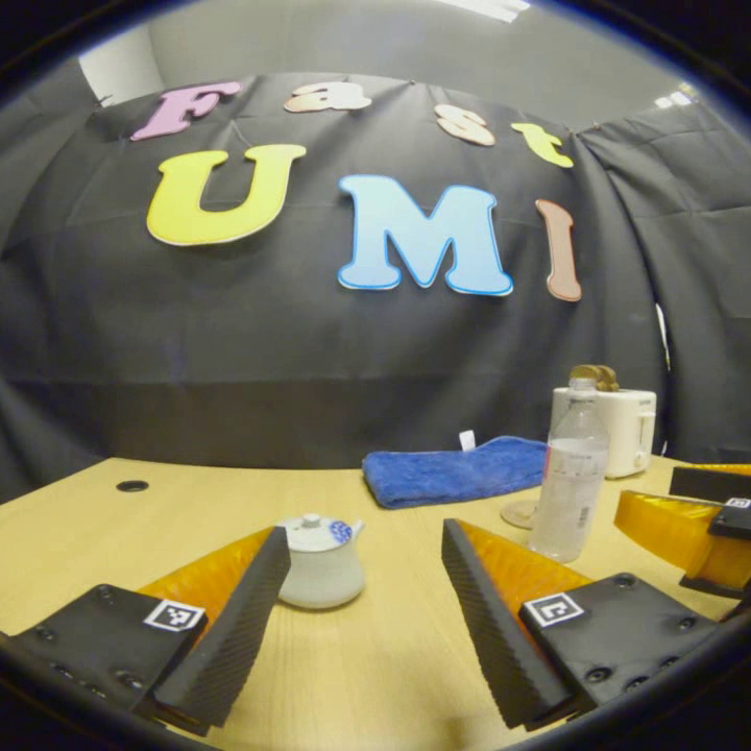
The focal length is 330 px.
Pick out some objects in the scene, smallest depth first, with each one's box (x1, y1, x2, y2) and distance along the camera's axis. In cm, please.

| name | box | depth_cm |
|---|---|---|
| white ceramic teapot | [277, 513, 364, 609] | 21.9 |
| clear plastic bottle | [529, 378, 609, 563] | 24.7 |
| white toaster | [550, 388, 656, 479] | 43.4 |
| blue towel | [362, 436, 547, 509] | 54.2 |
| yellow letter U | [147, 144, 306, 246] | 55.4 |
| blue letter M | [338, 175, 513, 296] | 64.6 |
| brown letter I | [535, 199, 582, 301] | 69.0 |

